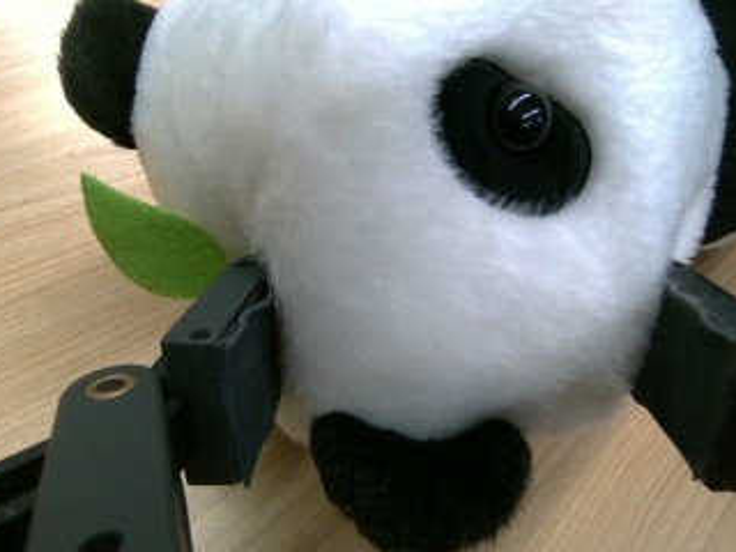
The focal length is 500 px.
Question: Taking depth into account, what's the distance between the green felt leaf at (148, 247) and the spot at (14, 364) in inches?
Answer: My estimate is 2.2 inches.

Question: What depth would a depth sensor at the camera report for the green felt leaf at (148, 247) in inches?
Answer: About 4.3 inches.

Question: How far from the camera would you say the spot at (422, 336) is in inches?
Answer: It's 3.3 inches away.

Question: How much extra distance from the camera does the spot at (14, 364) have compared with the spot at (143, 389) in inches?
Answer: About 2.6 inches.

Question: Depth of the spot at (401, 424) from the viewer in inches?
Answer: Somewhere near 3.1 inches.

